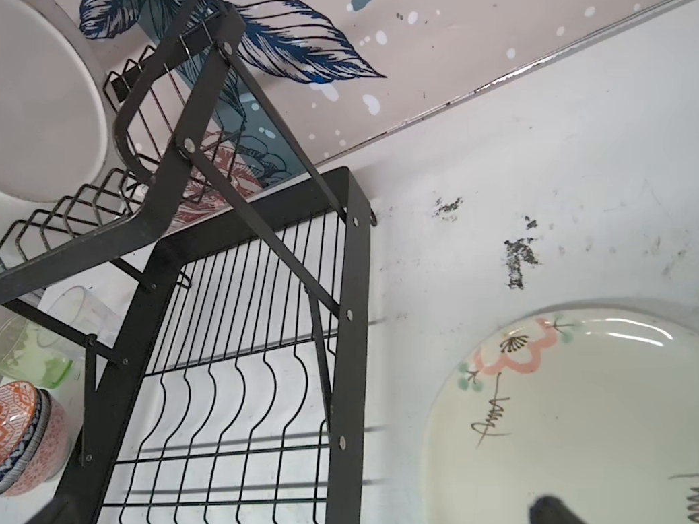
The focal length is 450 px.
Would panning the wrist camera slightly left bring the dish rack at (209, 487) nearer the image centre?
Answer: yes
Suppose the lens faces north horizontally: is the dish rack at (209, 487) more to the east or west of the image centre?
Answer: west
